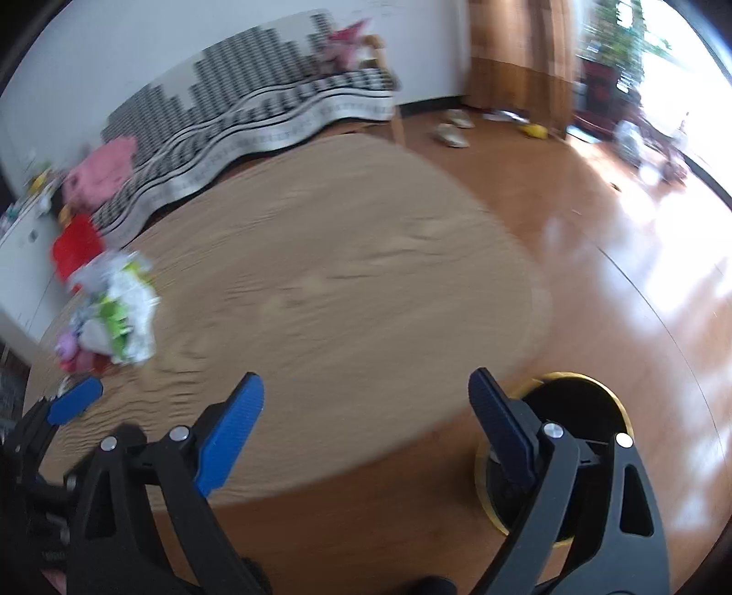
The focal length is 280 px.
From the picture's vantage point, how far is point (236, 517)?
0.47m

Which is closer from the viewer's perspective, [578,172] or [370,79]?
[370,79]

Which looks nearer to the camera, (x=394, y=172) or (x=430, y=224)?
(x=430, y=224)

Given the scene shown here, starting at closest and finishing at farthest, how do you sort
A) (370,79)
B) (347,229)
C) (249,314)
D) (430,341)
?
1. (430,341)
2. (249,314)
3. (347,229)
4. (370,79)

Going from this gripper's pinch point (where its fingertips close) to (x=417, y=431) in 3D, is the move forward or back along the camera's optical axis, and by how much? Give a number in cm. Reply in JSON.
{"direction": "forward", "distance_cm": 2.6}

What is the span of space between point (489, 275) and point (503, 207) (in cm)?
87.1

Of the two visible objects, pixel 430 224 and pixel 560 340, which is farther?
pixel 560 340

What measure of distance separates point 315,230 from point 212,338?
0.15 meters

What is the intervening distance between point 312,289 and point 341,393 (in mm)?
100

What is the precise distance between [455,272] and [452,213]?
80 millimetres

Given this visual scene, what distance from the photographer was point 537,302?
0.19 metres

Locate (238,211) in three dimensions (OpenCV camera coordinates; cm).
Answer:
(-19.0, -13.1, 36.9)

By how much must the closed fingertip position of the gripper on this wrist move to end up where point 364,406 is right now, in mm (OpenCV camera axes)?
(-3, 32, 42)

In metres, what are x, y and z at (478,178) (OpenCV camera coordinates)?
(0.473, -0.516, 1.046)

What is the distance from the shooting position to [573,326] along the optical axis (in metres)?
0.59

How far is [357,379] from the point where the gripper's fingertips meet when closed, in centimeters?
5.8

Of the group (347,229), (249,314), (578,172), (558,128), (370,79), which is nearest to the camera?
(249,314)

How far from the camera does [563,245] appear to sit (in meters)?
0.76

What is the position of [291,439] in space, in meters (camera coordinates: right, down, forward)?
(-0.050, 0.092, 0.166)

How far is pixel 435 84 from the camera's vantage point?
5.027 ft

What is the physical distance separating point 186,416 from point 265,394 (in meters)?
0.08

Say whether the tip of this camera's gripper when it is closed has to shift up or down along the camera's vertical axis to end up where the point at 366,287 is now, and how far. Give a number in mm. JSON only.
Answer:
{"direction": "up", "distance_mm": 47}

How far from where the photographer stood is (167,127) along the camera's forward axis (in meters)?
0.99

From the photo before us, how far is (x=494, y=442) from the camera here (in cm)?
7.8

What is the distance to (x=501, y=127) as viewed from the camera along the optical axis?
1382 millimetres

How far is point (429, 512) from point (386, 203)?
56.0 cm

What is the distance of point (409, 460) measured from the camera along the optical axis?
513 millimetres
